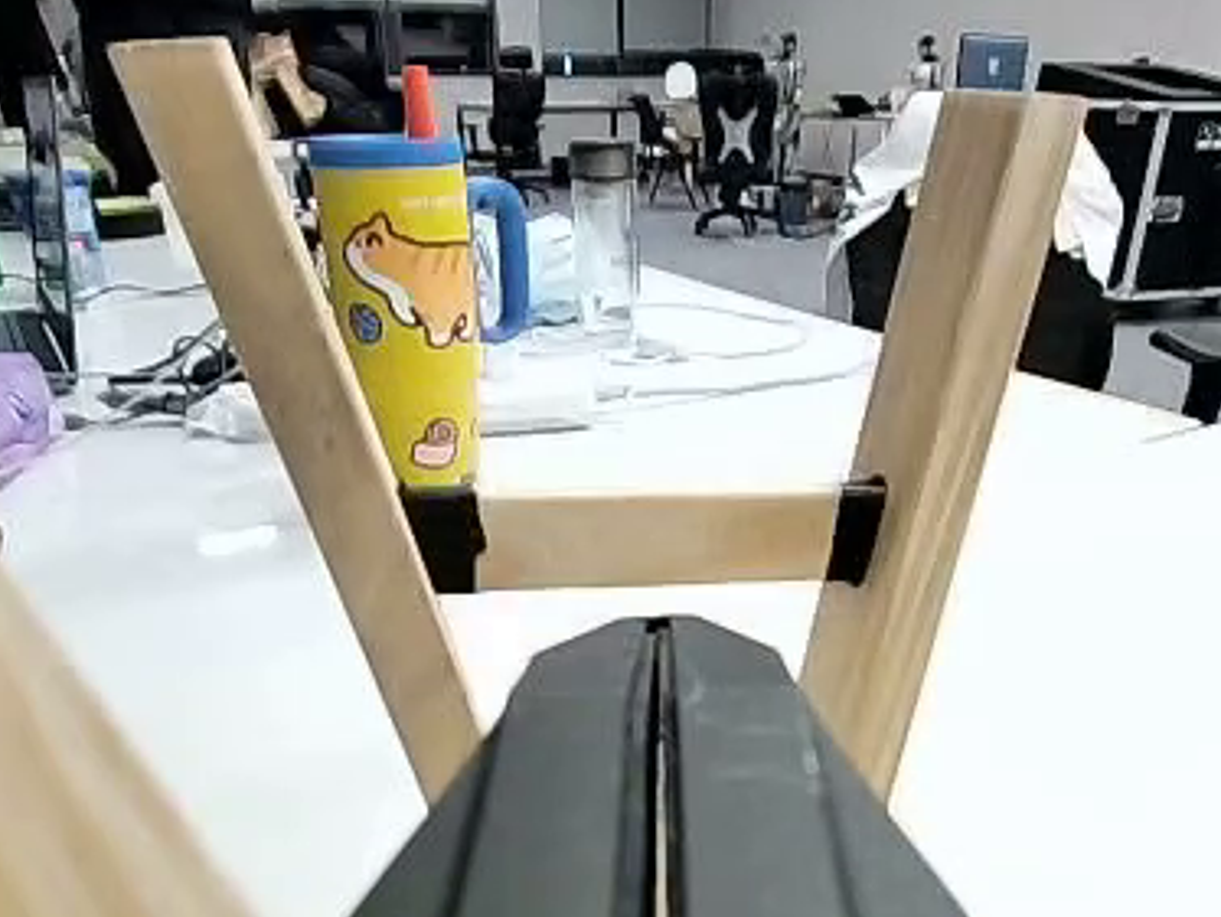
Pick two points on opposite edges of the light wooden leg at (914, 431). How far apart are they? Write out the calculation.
Real size ≈ 2.4 cm
Edge pixels: (867, 419), (984, 450)
Apparent size = √((984 − 867)² + (450 − 419)²) = 121 px
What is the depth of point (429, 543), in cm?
19.2
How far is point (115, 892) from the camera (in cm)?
8.8
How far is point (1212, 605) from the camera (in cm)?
48.5
